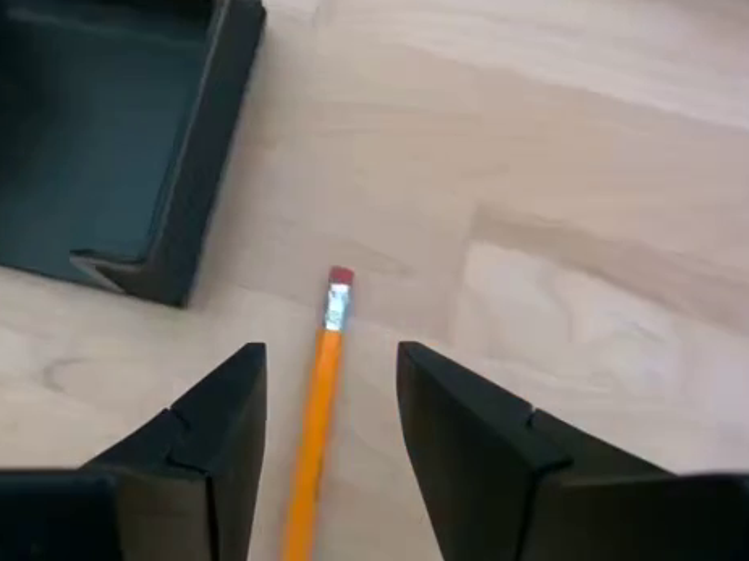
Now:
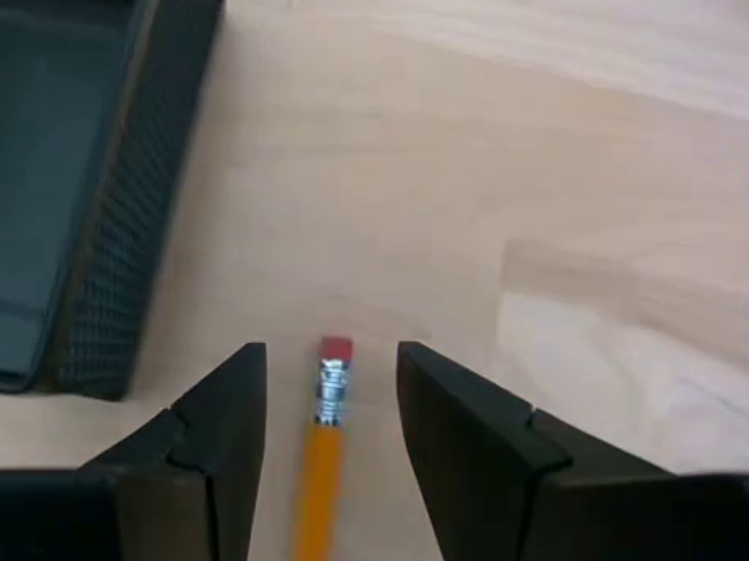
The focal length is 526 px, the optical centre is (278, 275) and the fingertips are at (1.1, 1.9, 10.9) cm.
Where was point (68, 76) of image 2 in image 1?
[151, 76]
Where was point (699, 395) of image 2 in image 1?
[623, 325]
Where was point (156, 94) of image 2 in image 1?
[220, 88]
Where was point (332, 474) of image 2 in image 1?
[334, 367]
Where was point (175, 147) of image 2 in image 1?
[229, 126]
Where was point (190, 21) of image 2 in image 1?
[242, 35]
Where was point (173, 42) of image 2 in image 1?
[232, 52]
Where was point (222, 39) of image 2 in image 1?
[264, 46]
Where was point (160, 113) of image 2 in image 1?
[221, 102]
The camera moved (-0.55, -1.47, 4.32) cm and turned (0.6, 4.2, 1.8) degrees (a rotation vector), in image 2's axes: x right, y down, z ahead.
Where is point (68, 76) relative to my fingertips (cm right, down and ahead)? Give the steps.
In image 1: (151, 76)
Lens distortion: small
Without the rotation = (151, 76) rotated by (-0.6, -4.2, -1.8) degrees = (104, 83)
Parallax in x = 104 − 68 = 36 px
Pixels from centre = 104 − 278 = -174 px
Depth = (focal length × move right − pixels from centre × move ahead) ÷ parallax = (526 × (-0.55) − (-174) × 4.32) ÷ 36 = (-289.3 − (-751.68)) ÷ 36 = 462.38 ÷ 36 = 12.8 cm
Right of the camera = (x − centre x) × depth ÷ focal length = (68 − 278) × 12.8 ÷ 526 = -5.1 cm
Down from the camera = (y − centre y) × depth ÷ focal length = (76 − 275) × 12.8 ÷ 526 = -4.8 cm
Offset = (right, down, depth) − fingertips = (-5.1, -4.8, 12.8) − (1.1, 1.9, 10.9) = (-6.2, -6.7, 1.9) cm
Between the fingers? no
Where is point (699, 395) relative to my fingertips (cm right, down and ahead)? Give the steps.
In image 1: (623, 325)
Lens distortion: small
Without the rotation = (623, 325) rotated by (-0.6, -4.2, -1.8) degrees = (572, 318)
Parallax in x = 572 − 699 = -127 px
Pixels from centre = 572 − 278 = 294 px
Depth = (focal length × move right − pixels from centre × move ahead) ÷ parallax = (526 × (-0.55) − 294 × 4.32) ÷ (-127) = (-289.3 − 1270.08) ÷ (-127) = -1559.38 ÷ (-127) = 12.3 cm
Right of the camera ≈ 10.0 cm
Down from the camera ≈ 2.9 cm
Offset = (right, down, depth) − fingertips = (10.0, 2.9, 12.3) − (1.1, 1.9, 10.9) = (8.9, 1.0, 1.4) cm
Between the fingers? no
